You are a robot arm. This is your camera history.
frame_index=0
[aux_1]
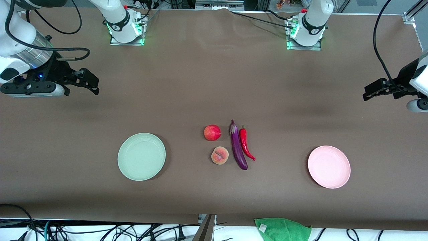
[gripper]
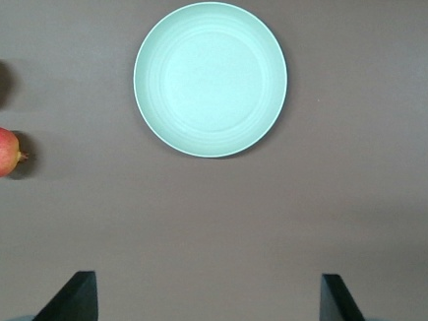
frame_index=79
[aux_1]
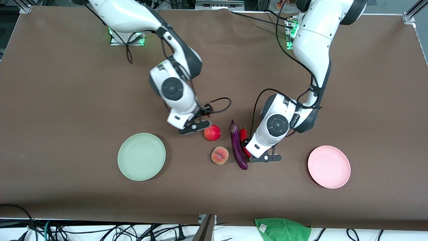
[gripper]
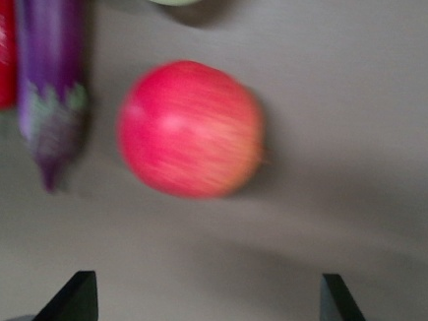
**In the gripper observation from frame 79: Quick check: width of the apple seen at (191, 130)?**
about 3.0 inches

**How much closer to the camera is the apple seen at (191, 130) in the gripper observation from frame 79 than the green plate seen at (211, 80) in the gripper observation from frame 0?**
15.4 inches

